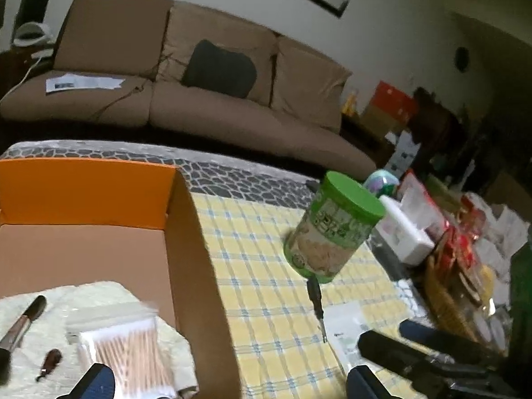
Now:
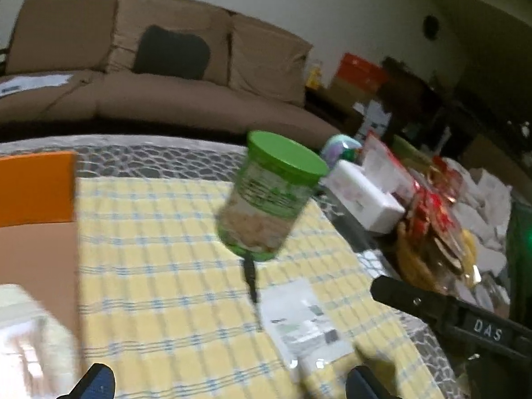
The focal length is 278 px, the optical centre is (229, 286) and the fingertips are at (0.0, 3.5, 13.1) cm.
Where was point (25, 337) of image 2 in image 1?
[145, 334]
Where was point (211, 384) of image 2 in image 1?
[290, 383]
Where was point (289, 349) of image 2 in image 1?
[348, 359]
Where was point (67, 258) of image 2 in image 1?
[161, 264]
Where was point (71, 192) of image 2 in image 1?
[169, 203]
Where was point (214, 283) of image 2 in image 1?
[287, 299]
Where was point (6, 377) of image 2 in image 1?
[130, 369]
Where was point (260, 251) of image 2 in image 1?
[322, 275]
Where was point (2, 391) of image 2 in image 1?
[126, 383]
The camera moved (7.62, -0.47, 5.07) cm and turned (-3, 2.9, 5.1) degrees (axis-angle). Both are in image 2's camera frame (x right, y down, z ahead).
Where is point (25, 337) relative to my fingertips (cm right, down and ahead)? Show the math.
In image 1: (145, 334)
Lens distortion: too large to triangulate
Depth by eye ≈ 16.0 cm
Right of the camera ≈ -14.9 cm
Down from the camera ≈ 3.8 cm
From the fingertips = (right, down, depth) - fingertips = (-14.9, 3.8, 16.0) - (0.0, 3.5, 13.1) = (-14.9, 0.3, 2.9) cm
Between the fingers? no
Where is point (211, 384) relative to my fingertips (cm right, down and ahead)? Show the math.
In image 1: (290, 383)
Lens distortion: too large to triangulate
Depth by eye ≈ 23.7 cm
Right of the camera ≈ -1.6 cm
Down from the camera ≈ 8.8 cm
From the fingertips = (right, down, depth) - fingertips = (-1.6, 8.8, 23.7) - (0.0, 3.5, 13.1) = (-1.6, 5.3, 10.6) cm
Between the fingers? no
